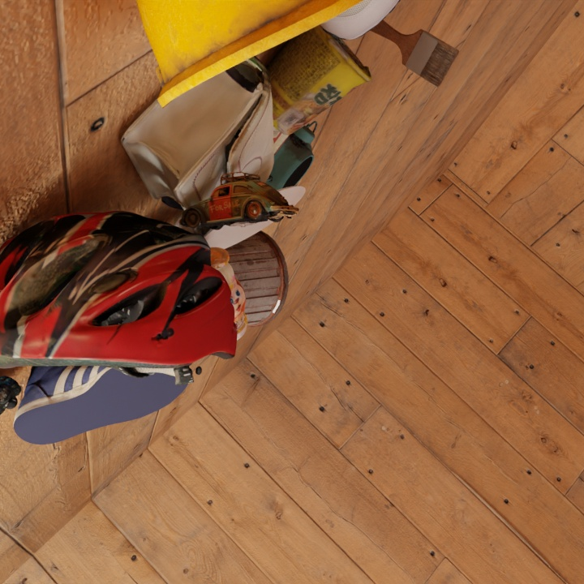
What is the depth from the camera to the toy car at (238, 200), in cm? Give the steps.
Opposite edges: (179, 221), (296, 202)
Actual size across the view: about 10.7 cm
Apparent size = sqrt((296 - 179)^2 + (221 - 202)^2) = 119 px
Focal length: about 740 px
Depth = focal length * actual size / apparent size = 740 * 10.7 / 119 = 66.5 cm
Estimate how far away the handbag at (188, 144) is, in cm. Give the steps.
Opposite edges: (127, 155), (270, 91)
Actual size across the view: about 15.8 cm
Apparent size = sqrt((270 - 127)^2 + (155 - 91)^2) = 157 px
Depth = focal length * actual size / apparent size = 740 * 15.8 / 157 = 74.5 cm
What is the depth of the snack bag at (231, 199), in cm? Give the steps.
Opposite edges: (178, 222), (289, 202)
Actual size across the view: about 14.4 cm
Apparent size = sqrt((289 - 178)^2 + (222 - 202)^2) = 113 px
Depth = focal length * actual size / apparent size = 740 * 14.4 / 113 = 94.3 cm
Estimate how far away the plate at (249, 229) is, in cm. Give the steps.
Opposite edges: (209, 246), (306, 189)
Actual size across the view: about 12.0 cm
Apparent size = sqrt((306 - 209)^2 + (246 - 189)^2) = 113 px
Depth = focal length * actual size / apparent size = 740 * 12.0 / 113 = 78.6 cm
